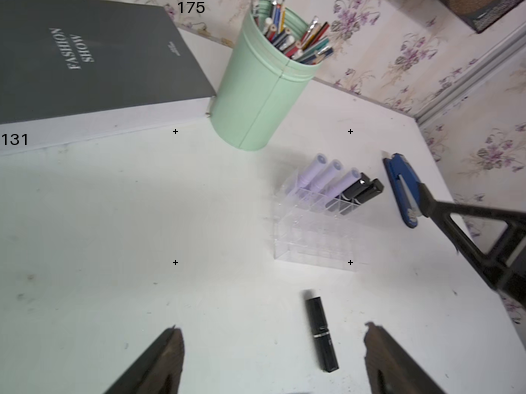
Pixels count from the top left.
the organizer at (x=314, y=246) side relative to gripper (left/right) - right
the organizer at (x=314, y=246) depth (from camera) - 37.8 cm
